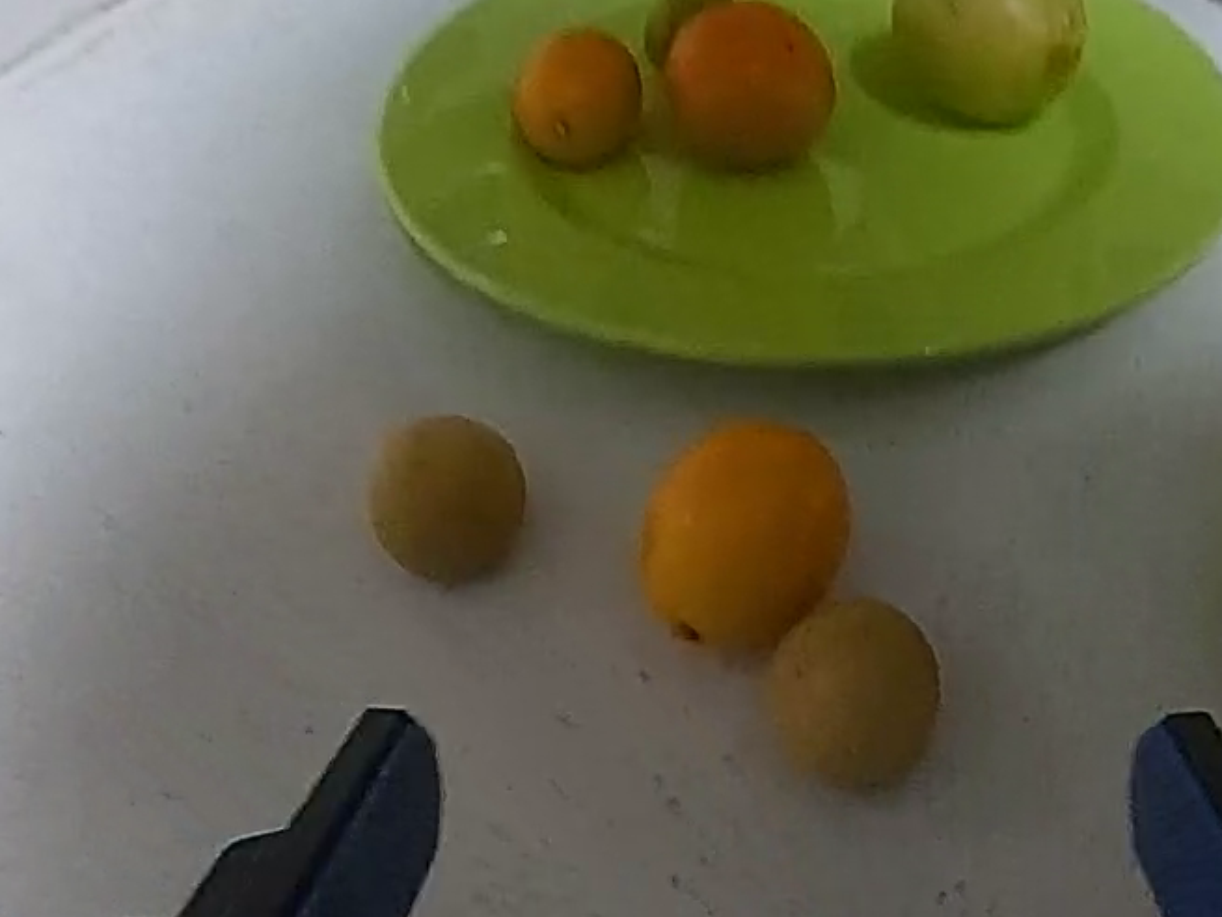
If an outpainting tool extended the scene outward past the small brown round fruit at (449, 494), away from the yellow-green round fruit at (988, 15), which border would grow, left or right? left
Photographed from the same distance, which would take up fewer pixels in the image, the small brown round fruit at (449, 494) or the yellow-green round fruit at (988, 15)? the small brown round fruit
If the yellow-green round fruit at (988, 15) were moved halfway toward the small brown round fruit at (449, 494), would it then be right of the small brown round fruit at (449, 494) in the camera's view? yes
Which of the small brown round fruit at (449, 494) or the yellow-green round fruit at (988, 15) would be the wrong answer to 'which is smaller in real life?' the yellow-green round fruit
